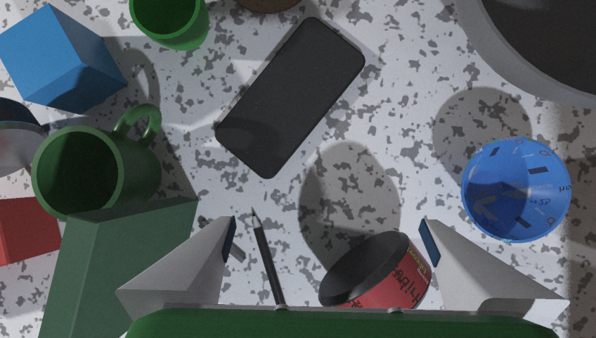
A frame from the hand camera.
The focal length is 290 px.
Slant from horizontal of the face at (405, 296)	18 degrees
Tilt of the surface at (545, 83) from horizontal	90 degrees
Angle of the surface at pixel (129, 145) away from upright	3 degrees
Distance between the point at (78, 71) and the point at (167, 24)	9.2 cm
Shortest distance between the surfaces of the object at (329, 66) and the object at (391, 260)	9.6 cm
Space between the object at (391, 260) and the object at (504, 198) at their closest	4.7 cm
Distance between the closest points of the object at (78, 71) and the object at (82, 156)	4.1 cm
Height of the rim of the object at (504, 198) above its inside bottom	3.9 cm
